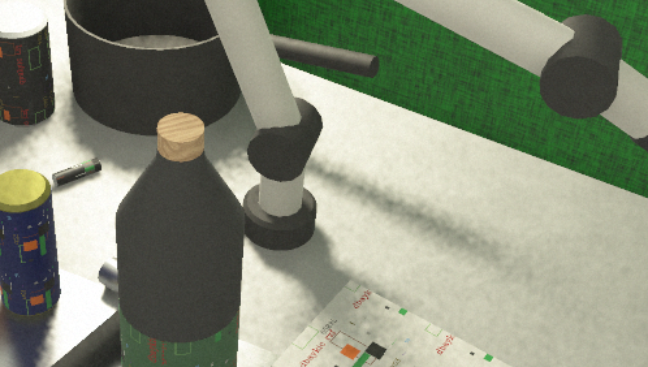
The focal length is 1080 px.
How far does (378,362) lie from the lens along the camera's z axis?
0.917 metres

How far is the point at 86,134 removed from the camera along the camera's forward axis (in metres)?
1.152

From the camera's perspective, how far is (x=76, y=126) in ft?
3.807

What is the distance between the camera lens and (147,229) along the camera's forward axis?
2.282 ft

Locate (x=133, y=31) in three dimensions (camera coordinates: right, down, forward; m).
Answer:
(-0.230, -0.183, 1.287)

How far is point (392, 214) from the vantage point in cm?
110.1

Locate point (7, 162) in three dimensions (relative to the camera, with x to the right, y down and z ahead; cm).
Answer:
(-33.0, -2.2, 110.8)

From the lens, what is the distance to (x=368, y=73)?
105.1 centimetres

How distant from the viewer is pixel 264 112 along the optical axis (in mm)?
956

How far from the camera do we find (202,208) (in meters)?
0.694

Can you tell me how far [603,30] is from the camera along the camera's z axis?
81.1 cm

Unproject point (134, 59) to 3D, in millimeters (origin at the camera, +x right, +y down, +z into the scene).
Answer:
(-193, -127, 1091)
